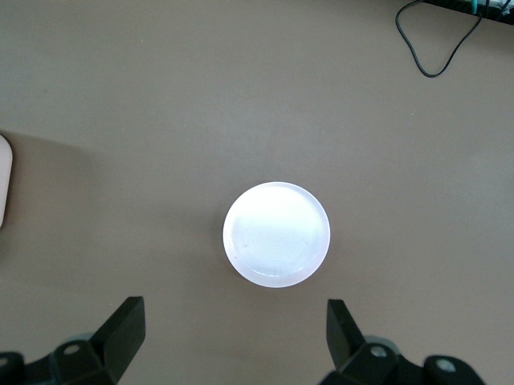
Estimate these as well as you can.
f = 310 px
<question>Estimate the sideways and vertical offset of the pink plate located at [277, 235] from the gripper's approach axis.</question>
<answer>Aligning the claw with the pink plate located at [277, 235] in the end effector's frame takes 1.8 inches to the right and 2.3 inches down.</answer>
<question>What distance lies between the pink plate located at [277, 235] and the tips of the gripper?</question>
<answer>Around 15.1 inches to the pink plate located at [277, 235].</answer>
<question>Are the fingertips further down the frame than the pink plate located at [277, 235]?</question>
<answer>Yes.</answer>
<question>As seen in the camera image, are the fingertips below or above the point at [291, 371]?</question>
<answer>The fingertips appear above the point at [291, 371] in the camera image.</answer>
